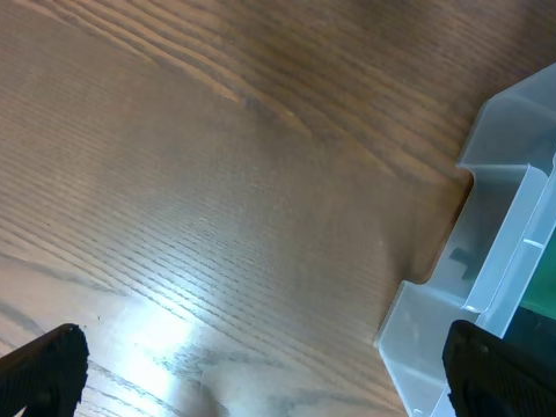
- sideways + vertical offset from gripper axis to the container at column 541, row 121
Give it in millimeters. A rough figure will do. Leave out the unit. Use signs: + is right and up.
= (+185, +17)
- If the hand keeps moving straight where it points, how far until the fingertips are level with the container at column 541, row 121? Give it in millimeters. A rough figure will do. Leave out the unit.
= 173
